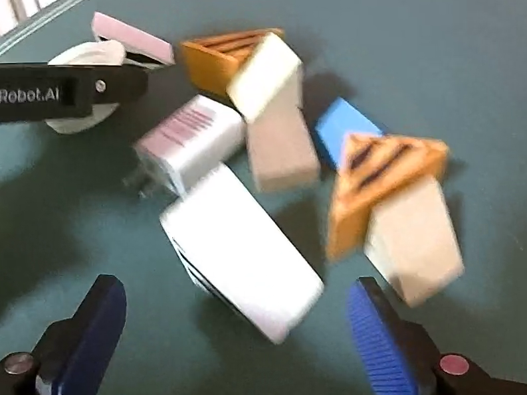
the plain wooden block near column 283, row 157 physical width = 2.8 centimeters
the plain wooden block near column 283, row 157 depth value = 17.3 centimeters
